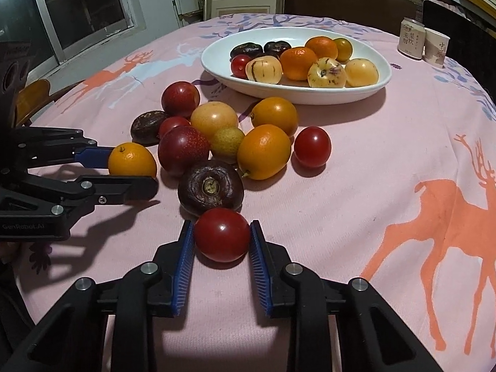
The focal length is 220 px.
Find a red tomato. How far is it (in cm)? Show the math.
Location: (221, 234)
Edge pixels: (221, 207), (221, 263)
Apparent size = 263 - 207 = 56 px
Actual size ≈ 2.9 cm
Distance = focal length × actual size / apparent size = 220 × 2.9 / 56 = 11.4 cm
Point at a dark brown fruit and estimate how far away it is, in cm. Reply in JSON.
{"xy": [210, 186], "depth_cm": 13.8}
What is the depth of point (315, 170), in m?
0.156
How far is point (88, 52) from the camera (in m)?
1.008
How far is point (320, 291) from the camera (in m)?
0.064
